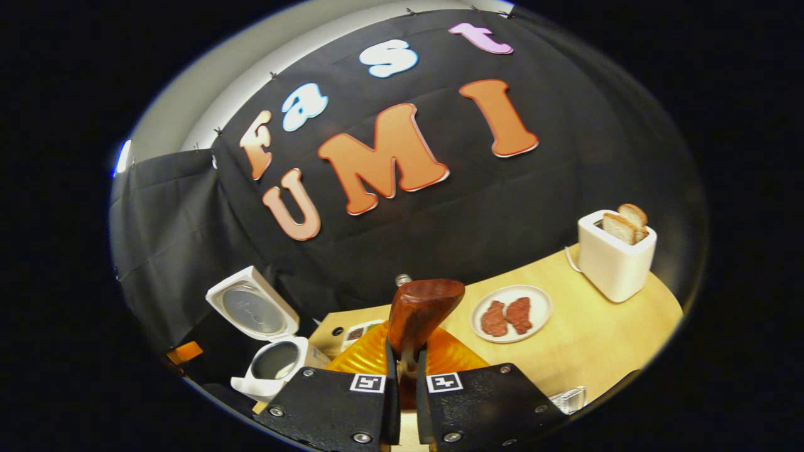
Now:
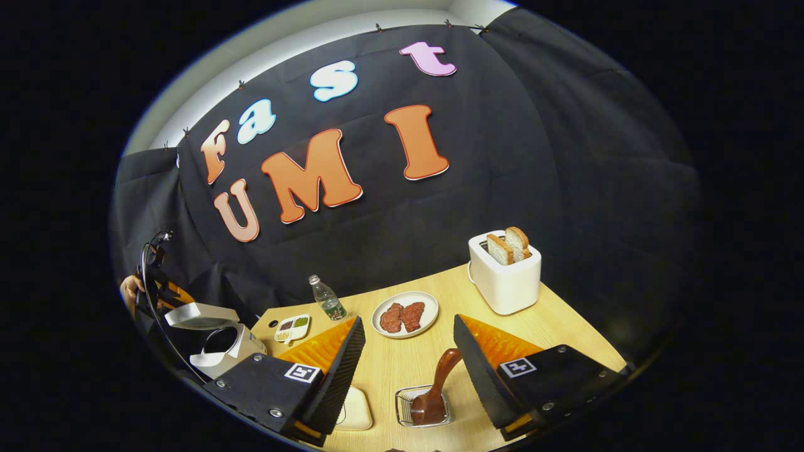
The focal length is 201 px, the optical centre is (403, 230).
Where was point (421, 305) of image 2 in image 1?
[527, 301]
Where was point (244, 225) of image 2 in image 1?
[300, 221]
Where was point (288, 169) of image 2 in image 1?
[353, 152]
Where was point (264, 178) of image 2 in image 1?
[323, 165]
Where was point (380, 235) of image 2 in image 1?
[471, 223]
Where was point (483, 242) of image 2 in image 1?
[598, 222]
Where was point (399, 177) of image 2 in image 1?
[487, 154]
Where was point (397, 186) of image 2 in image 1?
[485, 165]
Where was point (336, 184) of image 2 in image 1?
[415, 165]
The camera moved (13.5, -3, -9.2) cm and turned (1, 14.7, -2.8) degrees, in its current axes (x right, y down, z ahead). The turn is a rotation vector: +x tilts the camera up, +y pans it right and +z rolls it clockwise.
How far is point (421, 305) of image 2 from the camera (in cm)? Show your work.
Match in image 1: (527, 301)
Lens distortion: too large to triangulate
Estimated depth ≈ 54.8 cm
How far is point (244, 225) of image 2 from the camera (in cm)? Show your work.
Match in image 1: (300, 221)
Lens distortion: too large to triangulate
Estimated depth ≈ 69.5 cm
